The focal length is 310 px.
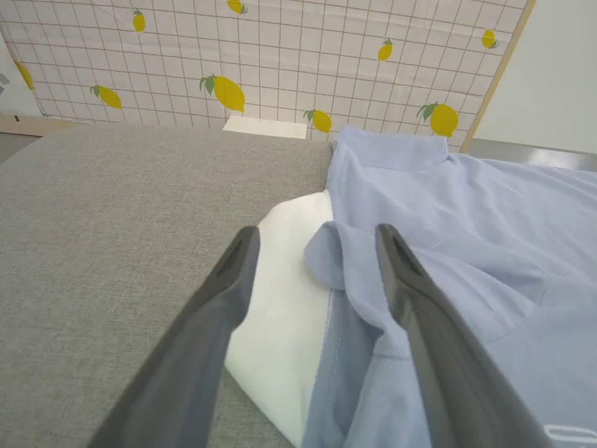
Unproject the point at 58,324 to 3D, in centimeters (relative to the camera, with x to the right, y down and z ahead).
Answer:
(-13.9, 5.8, 17.6)

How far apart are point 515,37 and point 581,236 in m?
0.650

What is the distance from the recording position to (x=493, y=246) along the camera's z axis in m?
0.230

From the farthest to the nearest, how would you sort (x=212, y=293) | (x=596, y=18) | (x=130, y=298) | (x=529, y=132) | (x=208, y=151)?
(x=529, y=132)
(x=596, y=18)
(x=208, y=151)
(x=130, y=298)
(x=212, y=293)

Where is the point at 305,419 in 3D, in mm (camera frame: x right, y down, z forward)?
(3, 96, 150)

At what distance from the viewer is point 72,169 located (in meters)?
0.295

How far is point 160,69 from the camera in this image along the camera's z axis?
2.552 ft

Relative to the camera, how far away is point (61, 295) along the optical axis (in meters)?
0.189

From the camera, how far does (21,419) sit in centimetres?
14.0

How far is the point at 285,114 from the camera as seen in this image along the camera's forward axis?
2.754 feet

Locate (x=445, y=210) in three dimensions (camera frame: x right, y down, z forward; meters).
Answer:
(0.129, -0.012, 0.263)

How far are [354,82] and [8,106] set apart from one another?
103.1 centimetres

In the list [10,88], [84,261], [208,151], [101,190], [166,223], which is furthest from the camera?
[10,88]

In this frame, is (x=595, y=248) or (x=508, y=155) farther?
(x=508, y=155)

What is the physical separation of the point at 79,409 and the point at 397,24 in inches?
32.40

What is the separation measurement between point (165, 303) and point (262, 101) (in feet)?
2.421

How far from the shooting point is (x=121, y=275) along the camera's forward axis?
0.202 m

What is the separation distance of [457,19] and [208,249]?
769 mm

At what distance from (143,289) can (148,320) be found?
2.3 centimetres

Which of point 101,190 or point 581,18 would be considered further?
point 581,18

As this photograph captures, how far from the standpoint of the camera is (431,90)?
0.759 meters

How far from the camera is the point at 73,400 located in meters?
0.148

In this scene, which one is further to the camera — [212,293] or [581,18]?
[581,18]
